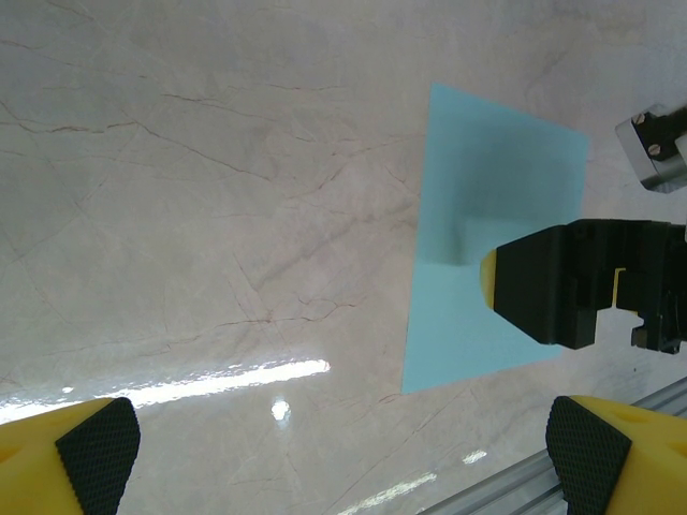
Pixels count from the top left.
Can you tell if the rail at [515, 486] is closer to the camera than the sheet at [472, 205]? Write 1 for yes and 0 for no.
0
Taking depth into account, what's the distance between the sheet at [472, 205] and the rail at [515, 486], in millimeters?
255
Need depth of the point at [378, 368] from the camera. In millimeters, please.
250
The point at [287, 387]: how much farther than the point at [86, 479], in millimeters?
140
Distance from the point at [378, 368] to the point at [287, 387], in millimeters?
61
